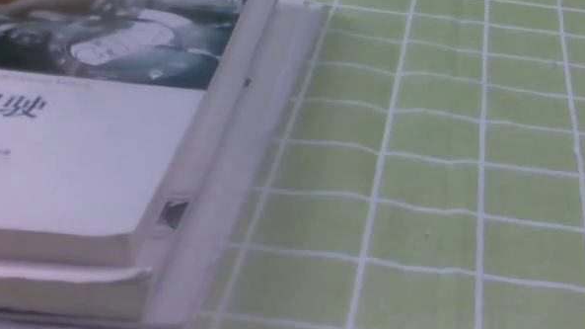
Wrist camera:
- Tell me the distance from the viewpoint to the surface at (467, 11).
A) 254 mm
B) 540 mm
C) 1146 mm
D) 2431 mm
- B)
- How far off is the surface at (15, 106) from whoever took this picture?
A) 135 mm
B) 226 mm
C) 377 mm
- C)
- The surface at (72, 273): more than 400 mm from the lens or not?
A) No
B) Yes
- A)
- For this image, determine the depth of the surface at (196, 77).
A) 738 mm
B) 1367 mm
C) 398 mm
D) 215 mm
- C)
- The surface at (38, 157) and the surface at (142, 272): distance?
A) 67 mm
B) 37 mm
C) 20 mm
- A)
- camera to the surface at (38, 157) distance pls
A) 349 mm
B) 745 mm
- A)
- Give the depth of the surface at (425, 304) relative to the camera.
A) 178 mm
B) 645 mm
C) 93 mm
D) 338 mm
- D)
